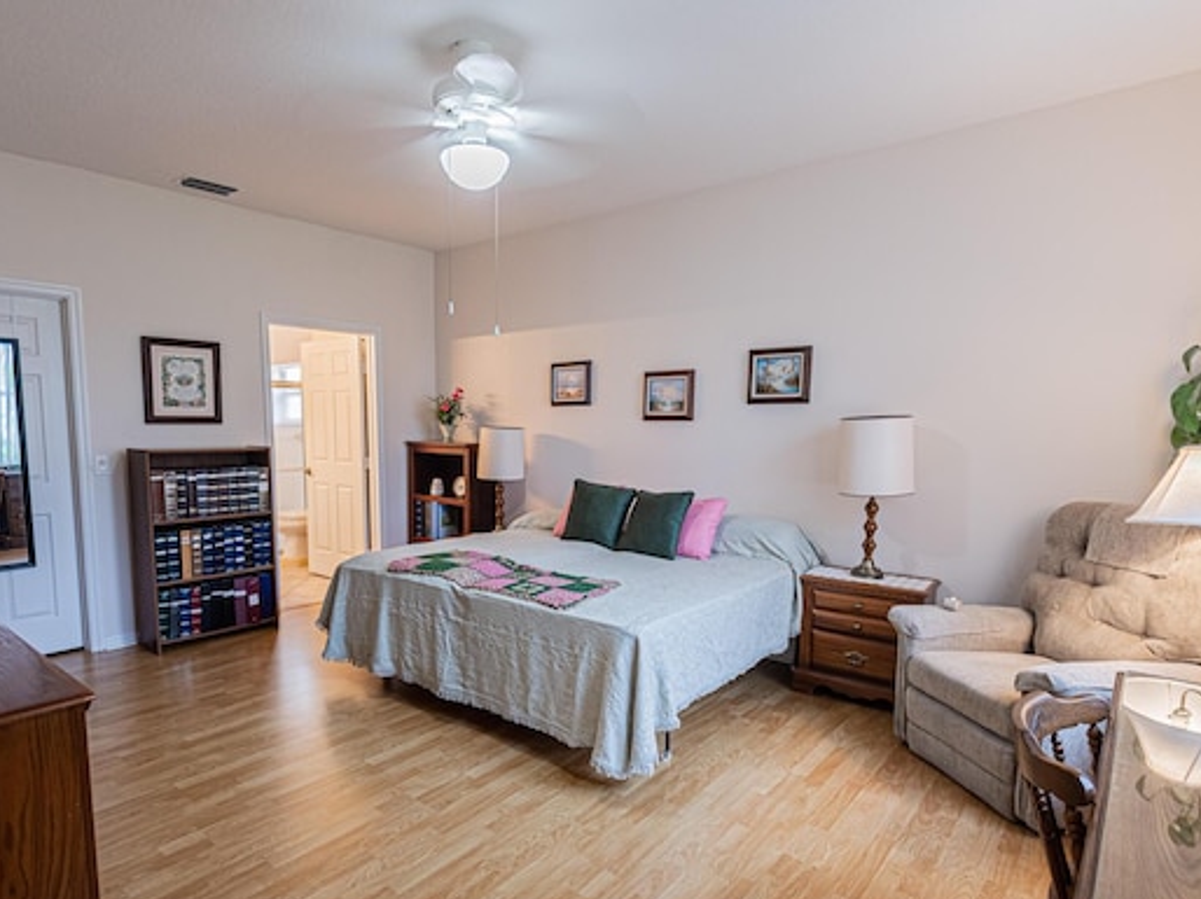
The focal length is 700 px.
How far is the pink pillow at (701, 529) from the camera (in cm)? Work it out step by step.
Endpoints: (711, 497), (691, 559)
Actual size ≈ 36.0 cm
Size in pixels = √((711 − 691)² + (559 − 497)²) = 65 px
Distance from the camera = focal length × actual size / size in pixels = 700 × 36.0 / 65 = 387.7 cm
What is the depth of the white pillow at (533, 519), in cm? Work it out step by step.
Endpoints: (512, 519), (558, 519)
Actual size ≈ 31.7 cm
Size in pixels = 558 − 512 = 46 px
Distance from the camera = focal length × actual size / size in pixels = 700 × 31.7 / 46 = 482.4 cm
